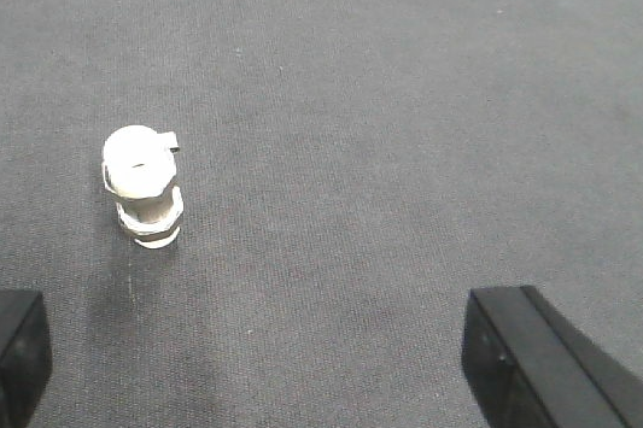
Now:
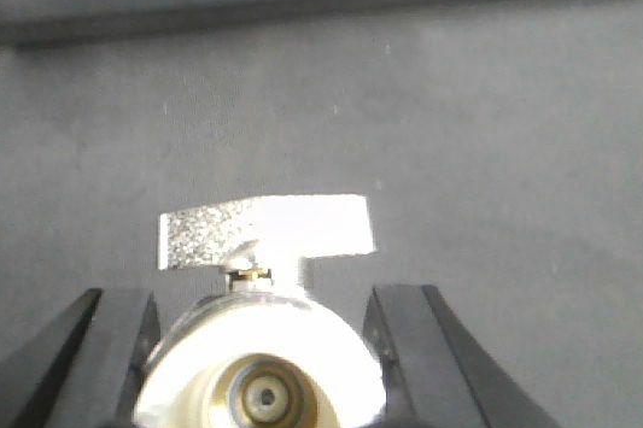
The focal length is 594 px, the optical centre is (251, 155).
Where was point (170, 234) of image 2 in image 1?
moved
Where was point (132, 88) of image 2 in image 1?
out of view
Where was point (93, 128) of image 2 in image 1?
out of view
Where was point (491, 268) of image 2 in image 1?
[437, 8]
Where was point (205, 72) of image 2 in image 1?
out of view
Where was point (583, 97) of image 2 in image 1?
out of view
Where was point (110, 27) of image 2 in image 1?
out of view
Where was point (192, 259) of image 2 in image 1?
moved
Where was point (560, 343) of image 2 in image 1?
[497, 71]
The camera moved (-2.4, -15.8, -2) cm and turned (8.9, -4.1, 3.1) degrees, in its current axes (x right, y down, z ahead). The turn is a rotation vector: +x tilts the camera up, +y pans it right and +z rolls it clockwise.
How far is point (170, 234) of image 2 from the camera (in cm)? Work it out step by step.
Match in image 1: it moved, so can't triangulate
Depth ≈ 18.4 cm
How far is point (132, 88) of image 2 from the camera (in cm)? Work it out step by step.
Match in image 1: out of view, so can't triangulate
Depth ≈ 71.9 cm
